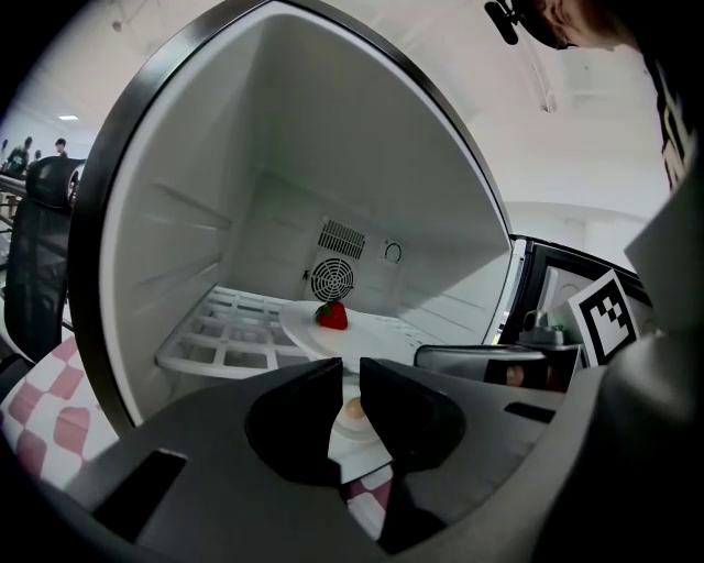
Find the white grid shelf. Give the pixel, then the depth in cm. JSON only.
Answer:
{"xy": [226, 337], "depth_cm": 10.7}

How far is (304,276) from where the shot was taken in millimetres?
264

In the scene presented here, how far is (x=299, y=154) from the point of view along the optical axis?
0.156 meters

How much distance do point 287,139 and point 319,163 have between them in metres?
0.046

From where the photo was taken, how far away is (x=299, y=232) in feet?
0.814

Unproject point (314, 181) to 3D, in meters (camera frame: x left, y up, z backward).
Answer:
(0.053, 0.139, -0.215)

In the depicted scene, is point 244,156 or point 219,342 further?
point 244,156

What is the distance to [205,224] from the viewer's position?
0.325 ft

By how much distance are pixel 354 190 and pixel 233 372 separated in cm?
23.5

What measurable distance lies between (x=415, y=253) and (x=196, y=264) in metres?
0.371

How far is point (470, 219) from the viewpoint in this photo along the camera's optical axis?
0.178 m

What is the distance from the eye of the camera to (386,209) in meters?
0.241

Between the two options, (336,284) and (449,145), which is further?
(336,284)

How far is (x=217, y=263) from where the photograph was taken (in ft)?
0.544

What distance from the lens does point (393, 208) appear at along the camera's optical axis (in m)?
0.231

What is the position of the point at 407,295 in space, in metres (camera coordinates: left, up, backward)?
(-0.125, -0.036, -0.355)

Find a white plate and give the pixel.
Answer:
[369,334]

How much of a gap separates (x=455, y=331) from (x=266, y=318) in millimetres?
291

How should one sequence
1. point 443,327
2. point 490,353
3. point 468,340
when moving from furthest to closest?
point 443,327 → point 468,340 → point 490,353
